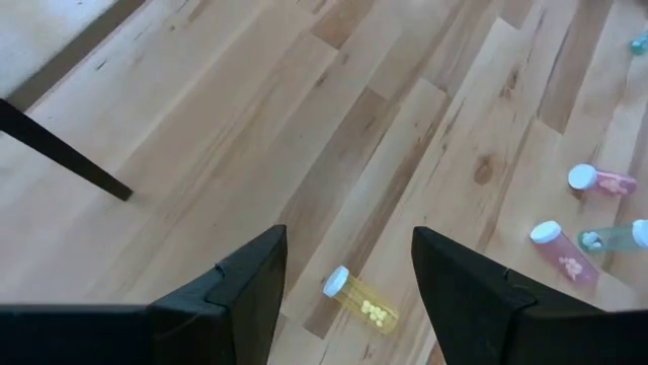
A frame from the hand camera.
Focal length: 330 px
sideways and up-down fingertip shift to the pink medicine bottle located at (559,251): Right: 0.22 m, then down: 0.12 m
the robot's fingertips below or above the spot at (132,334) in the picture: Above
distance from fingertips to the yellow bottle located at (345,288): 0.19 m
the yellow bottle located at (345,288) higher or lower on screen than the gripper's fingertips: Lower
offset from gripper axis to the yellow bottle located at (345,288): Right: 0.01 m, then down: 0.13 m
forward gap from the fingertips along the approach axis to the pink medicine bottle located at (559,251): 0.19 m
